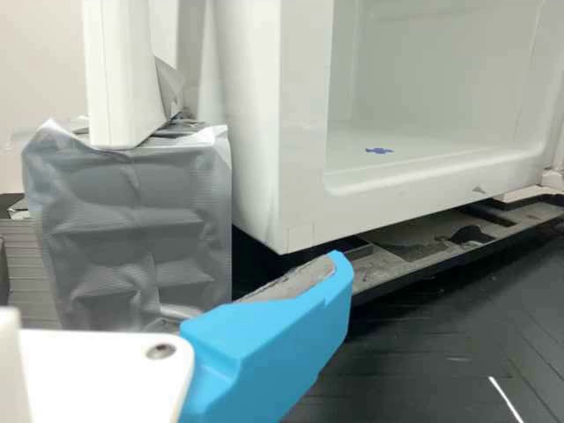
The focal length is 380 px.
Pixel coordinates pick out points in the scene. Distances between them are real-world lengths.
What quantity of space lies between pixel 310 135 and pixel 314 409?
14.0cm

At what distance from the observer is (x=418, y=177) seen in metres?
0.28

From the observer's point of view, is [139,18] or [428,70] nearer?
[139,18]

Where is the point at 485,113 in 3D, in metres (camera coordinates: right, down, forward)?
(0.199, -0.098, 0.387)

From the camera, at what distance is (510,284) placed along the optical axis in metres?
0.27

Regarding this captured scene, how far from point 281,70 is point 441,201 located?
174 millimetres

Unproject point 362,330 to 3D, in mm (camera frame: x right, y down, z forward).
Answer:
(46, 71, 228)

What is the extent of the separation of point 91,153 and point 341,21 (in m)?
0.41

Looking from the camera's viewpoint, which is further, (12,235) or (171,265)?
(12,235)

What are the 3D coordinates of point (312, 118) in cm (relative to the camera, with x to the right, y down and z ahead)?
(1.5, -5.2, 21.4)

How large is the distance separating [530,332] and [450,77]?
28.1cm

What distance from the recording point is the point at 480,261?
0.982 ft

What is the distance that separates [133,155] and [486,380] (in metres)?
0.20

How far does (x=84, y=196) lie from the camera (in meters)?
0.18

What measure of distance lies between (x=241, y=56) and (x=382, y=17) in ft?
1.02

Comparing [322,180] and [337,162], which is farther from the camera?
[337,162]

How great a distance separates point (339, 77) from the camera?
0.51m

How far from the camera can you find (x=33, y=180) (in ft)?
0.59

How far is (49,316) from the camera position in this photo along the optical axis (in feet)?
0.82

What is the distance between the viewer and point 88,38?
0.17 metres

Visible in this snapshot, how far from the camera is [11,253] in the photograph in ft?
1.11
